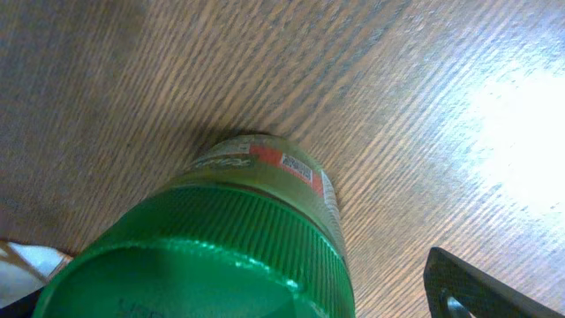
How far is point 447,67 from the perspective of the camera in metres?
0.109

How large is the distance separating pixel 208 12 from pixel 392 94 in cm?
8.0

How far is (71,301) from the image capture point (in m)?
0.058

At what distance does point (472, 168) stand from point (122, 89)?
155 mm

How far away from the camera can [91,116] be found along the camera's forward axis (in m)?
0.131

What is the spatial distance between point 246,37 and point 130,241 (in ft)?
0.305

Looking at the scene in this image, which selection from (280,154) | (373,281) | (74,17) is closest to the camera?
(280,154)

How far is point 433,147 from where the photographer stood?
0.389 feet

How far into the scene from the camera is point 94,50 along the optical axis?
0.122 m

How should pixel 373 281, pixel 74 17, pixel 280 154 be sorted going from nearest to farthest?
pixel 280 154 → pixel 74 17 → pixel 373 281

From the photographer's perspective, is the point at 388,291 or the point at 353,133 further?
the point at 388,291

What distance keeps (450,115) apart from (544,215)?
0.203ft

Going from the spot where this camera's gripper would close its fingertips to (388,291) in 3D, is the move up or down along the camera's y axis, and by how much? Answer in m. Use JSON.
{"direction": "down", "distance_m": 0.031}

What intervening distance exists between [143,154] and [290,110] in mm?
72

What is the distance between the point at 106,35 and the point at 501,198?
0.597 ft

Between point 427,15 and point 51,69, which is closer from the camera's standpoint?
point 427,15

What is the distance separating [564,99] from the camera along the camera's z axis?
0.356 ft

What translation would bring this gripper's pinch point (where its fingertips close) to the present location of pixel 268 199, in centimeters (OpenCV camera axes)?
(-0.2, -2.6, -3.0)

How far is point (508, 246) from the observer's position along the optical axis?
0.128 metres

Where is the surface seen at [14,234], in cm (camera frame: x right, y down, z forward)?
(-14.5, 4.2, 15.6)

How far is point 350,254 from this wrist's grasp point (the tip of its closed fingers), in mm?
55

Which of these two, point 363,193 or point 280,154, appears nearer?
point 280,154

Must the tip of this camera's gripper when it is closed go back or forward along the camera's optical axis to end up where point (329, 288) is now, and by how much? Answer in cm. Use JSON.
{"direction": "back", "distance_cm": 3.6}

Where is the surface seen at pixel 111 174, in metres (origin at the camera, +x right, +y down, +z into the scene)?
(-0.082, 0.008, 0.138)

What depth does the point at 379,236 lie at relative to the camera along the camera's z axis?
0.133 metres

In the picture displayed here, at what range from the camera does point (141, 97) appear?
4.95 inches

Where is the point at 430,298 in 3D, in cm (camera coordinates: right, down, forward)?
(4.5, 4.2, 8.4)
